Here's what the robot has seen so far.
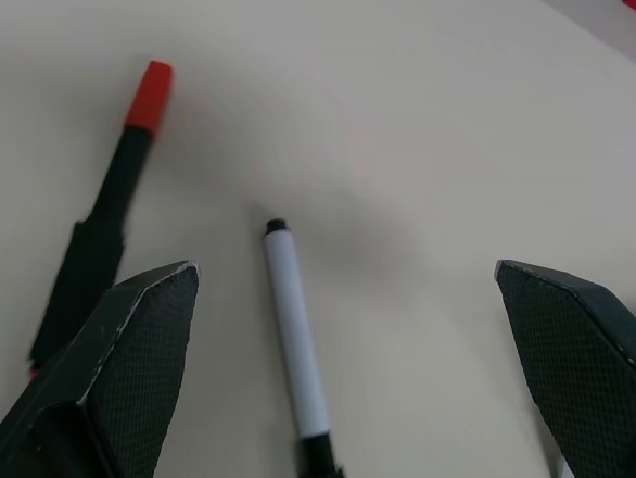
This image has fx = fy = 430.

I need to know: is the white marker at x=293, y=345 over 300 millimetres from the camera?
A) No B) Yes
A)
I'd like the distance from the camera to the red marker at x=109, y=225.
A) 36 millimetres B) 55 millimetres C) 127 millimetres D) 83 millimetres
C)
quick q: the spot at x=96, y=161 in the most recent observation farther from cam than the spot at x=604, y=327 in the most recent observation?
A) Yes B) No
A)
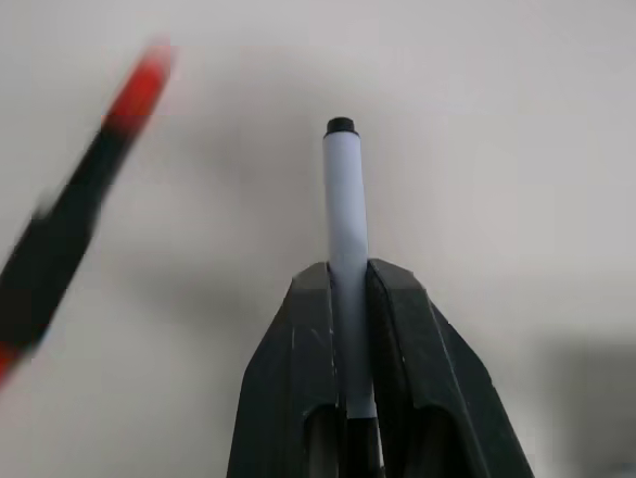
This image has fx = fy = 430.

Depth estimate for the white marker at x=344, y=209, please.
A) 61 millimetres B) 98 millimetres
B)
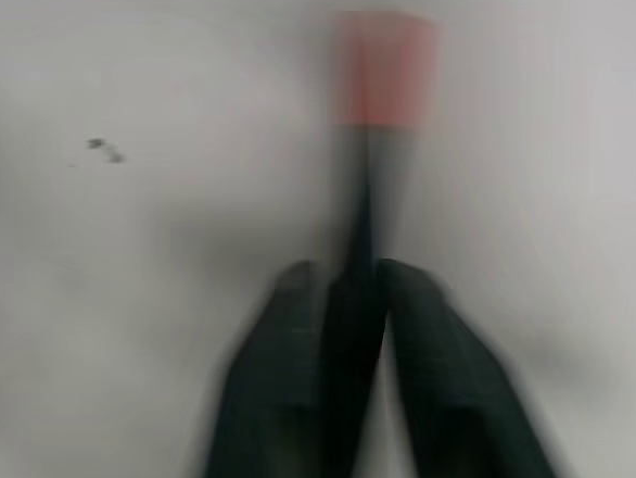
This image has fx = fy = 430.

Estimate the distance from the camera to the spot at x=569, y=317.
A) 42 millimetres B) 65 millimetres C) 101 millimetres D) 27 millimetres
C)
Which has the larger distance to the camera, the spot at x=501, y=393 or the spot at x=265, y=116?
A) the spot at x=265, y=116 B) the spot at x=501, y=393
A)
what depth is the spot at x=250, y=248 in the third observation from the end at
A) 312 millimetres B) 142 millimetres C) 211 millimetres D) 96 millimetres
B)
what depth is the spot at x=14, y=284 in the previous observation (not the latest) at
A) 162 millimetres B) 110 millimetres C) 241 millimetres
B)
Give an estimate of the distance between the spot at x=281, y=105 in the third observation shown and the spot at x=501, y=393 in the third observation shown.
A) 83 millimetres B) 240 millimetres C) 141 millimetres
A)
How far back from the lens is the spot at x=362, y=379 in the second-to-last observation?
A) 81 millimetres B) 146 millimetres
A)
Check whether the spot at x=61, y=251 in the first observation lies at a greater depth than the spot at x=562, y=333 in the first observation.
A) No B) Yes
B)
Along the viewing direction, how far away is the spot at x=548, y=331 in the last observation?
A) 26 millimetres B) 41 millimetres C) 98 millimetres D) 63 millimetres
C)
